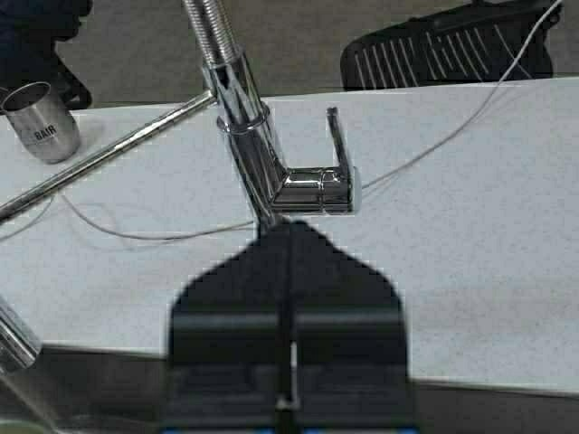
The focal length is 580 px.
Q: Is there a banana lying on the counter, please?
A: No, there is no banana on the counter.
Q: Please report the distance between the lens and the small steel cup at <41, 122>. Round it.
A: Estimated at 83 cm.
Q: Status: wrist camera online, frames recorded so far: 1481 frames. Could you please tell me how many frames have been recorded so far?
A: So far, 1481 frames have been recorded.
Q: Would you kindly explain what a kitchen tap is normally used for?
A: It is normally used to supply and control running water at a sink.
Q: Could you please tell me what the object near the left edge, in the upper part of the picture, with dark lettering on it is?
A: A small metal cup
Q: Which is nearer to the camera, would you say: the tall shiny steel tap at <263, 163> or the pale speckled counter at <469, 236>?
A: The tall shiny steel tap, by the look of it.
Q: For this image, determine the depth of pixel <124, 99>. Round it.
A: It's 253 cm away.
